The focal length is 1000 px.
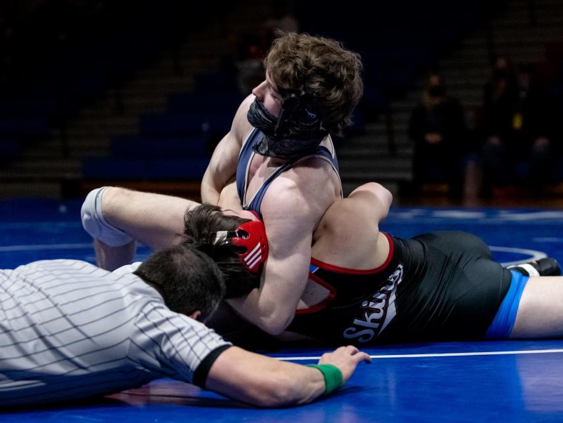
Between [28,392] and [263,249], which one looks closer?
[28,392]

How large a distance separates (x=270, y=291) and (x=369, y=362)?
496 millimetres

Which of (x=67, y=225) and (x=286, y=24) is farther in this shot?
(x=286, y=24)

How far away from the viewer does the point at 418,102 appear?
1282 cm

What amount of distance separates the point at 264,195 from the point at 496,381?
3.09 feet

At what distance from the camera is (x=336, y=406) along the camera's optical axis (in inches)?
102

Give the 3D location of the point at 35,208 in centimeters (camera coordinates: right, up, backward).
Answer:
(-260, 3, -1054)

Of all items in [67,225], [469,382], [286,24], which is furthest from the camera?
[286,24]

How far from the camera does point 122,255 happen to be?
3838 millimetres

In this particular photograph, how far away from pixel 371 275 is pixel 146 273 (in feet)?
3.41

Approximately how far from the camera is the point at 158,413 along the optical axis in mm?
2568

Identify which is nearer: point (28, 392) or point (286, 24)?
point (28, 392)

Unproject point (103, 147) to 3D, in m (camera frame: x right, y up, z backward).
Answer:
(-2.45, 0.88, -13.78)

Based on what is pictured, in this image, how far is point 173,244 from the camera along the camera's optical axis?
11.4 ft

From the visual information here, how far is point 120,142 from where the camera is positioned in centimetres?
1327

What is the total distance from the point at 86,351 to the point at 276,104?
1123mm

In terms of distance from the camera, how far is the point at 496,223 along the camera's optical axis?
317 inches

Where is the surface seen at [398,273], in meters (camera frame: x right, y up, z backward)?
(0.41, -0.22, -3.51)

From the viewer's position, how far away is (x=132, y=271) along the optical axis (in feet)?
9.28

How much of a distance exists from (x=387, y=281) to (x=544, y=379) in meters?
0.71

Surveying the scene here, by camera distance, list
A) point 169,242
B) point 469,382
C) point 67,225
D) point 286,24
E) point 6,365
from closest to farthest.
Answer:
point 6,365 → point 469,382 → point 169,242 → point 67,225 → point 286,24

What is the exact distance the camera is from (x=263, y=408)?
8.34ft

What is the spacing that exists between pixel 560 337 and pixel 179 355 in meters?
1.72
